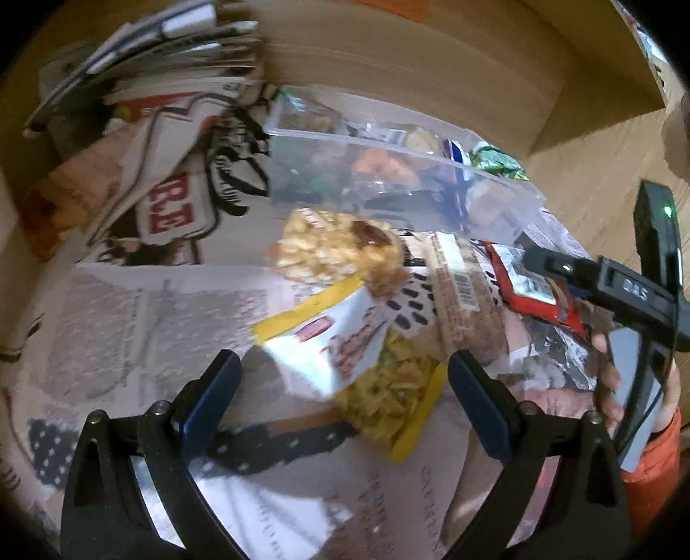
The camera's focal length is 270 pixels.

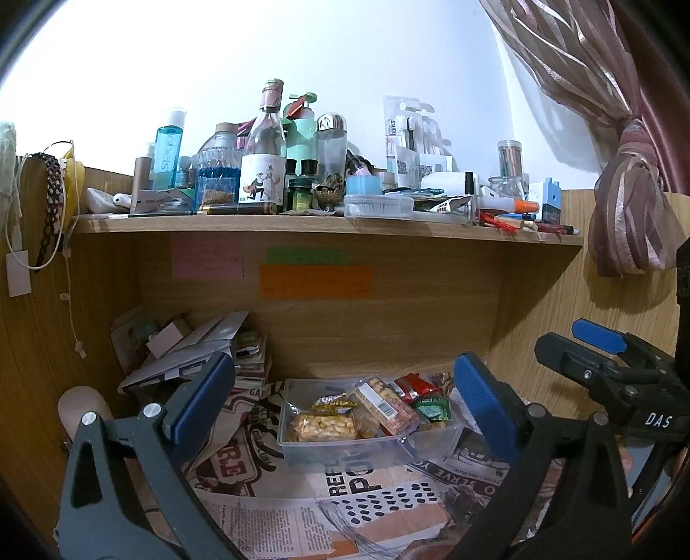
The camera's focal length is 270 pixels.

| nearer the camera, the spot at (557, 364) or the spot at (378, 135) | The spot at (557, 364) |
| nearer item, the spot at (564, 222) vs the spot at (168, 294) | The spot at (564, 222) |
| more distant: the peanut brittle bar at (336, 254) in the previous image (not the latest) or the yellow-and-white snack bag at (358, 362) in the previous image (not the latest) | The peanut brittle bar |
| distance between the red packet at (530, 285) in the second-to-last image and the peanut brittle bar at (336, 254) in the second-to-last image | 14.8 cm |
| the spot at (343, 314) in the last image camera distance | 49.1 cm |
